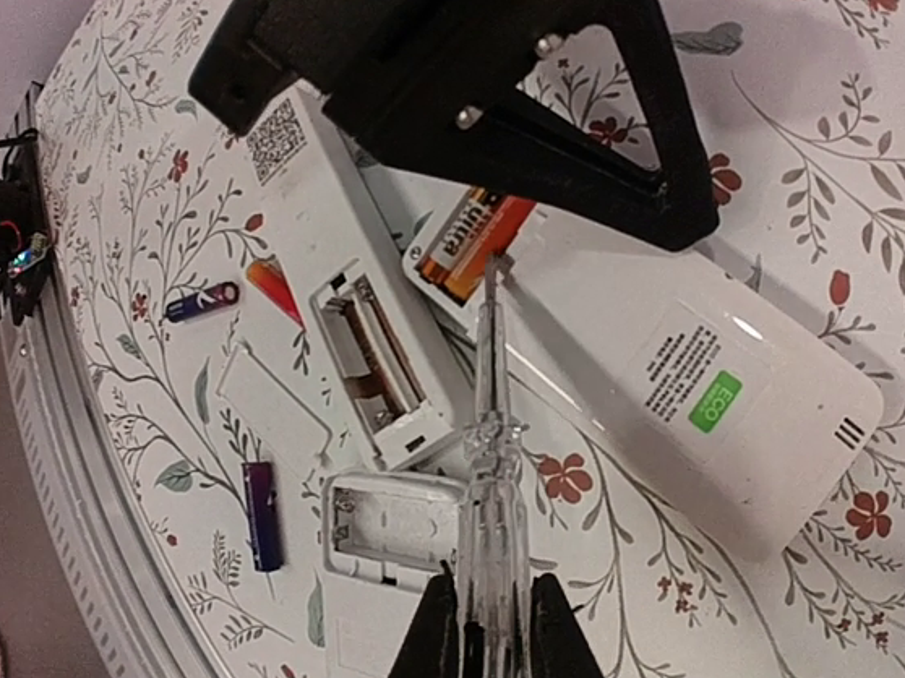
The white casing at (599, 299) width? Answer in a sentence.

The real width of the white casing at (599, 299) is roughly 51 millimeters.

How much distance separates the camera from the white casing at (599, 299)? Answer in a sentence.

The distance from the camera to the white casing at (599, 299) comes out to 141 millimeters.

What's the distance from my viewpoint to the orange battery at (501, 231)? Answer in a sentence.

The distance from the camera to the orange battery at (501, 231) is 157 millimeters.

